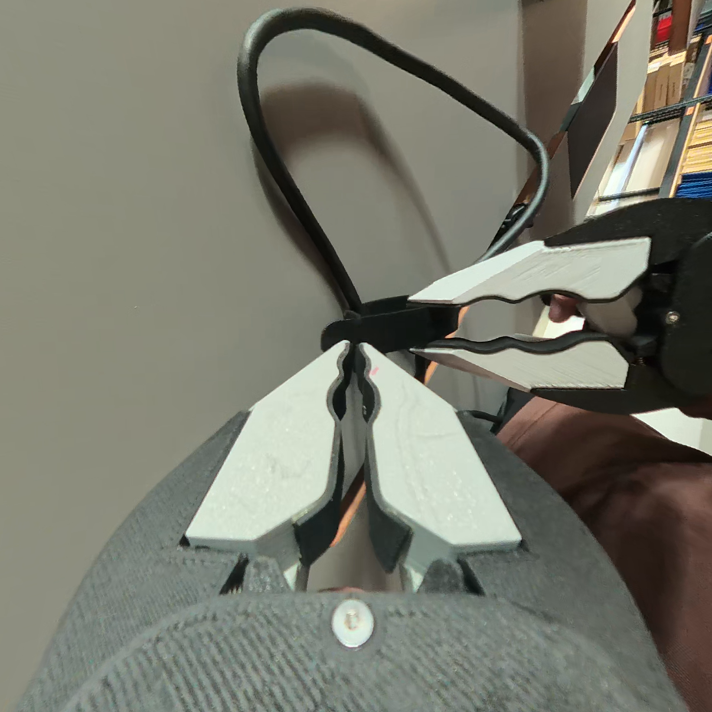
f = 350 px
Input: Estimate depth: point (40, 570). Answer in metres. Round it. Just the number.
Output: 0.11
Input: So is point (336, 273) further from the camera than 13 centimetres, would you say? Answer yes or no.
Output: Yes
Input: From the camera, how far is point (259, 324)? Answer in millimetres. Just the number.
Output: 167
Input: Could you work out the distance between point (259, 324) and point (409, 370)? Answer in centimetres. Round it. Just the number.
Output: 13
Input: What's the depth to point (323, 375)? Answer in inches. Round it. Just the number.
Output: 4
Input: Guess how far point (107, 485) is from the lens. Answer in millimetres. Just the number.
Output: 127
